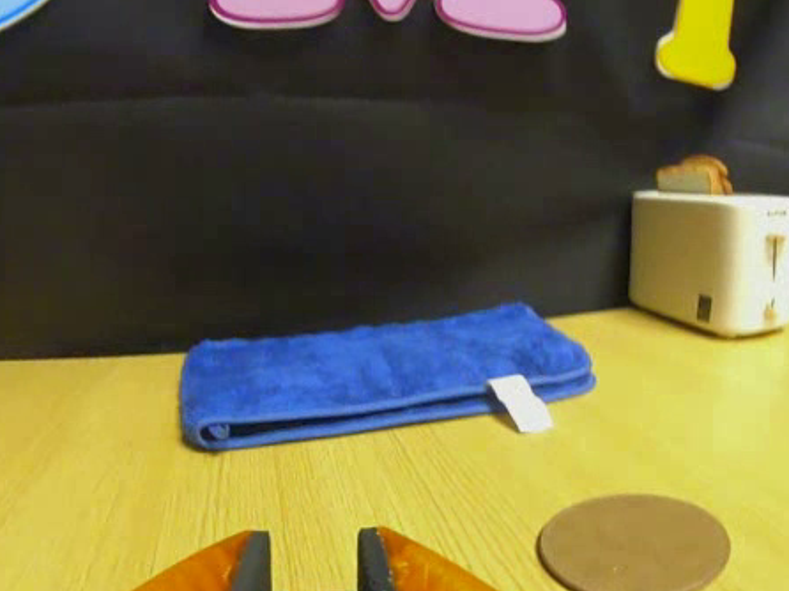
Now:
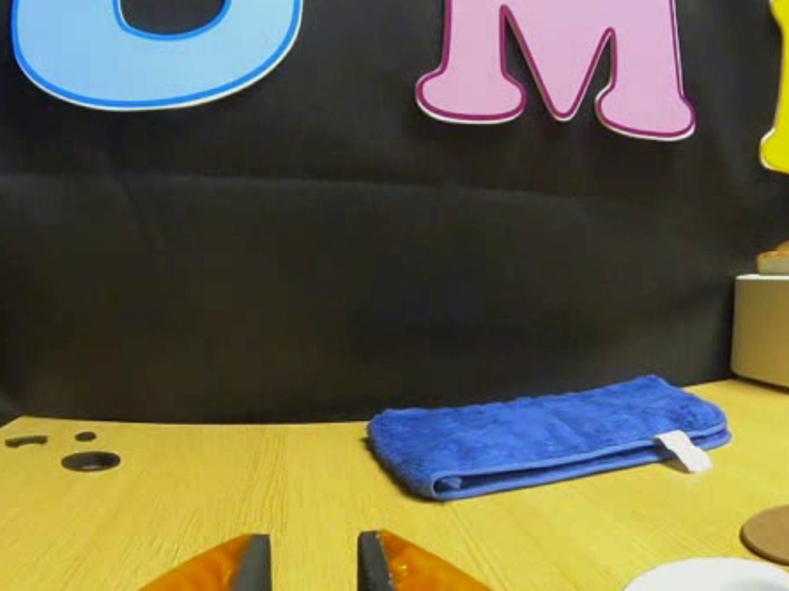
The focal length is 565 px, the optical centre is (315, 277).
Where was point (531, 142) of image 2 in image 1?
[355, 44]
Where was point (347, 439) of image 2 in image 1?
[165, 374]
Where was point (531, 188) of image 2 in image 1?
[360, 94]
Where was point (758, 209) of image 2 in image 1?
[654, 119]
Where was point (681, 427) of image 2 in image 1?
[525, 371]
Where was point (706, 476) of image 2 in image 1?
[540, 439]
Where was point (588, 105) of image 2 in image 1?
[424, 2]
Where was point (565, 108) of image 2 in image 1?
[394, 6]
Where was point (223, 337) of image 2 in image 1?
[36, 273]
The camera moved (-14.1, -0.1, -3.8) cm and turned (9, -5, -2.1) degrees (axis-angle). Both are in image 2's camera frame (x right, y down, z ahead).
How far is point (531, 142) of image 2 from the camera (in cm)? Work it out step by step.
Match in image 1: (355, 44)
Lens distortion: too large to triangulate
Estimated depth: about 55.0 cm
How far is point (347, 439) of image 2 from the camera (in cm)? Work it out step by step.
Match in image 1: (165, 374)
Lens distortion: too large to triangulate
Estimated depth: about 56.7 cm
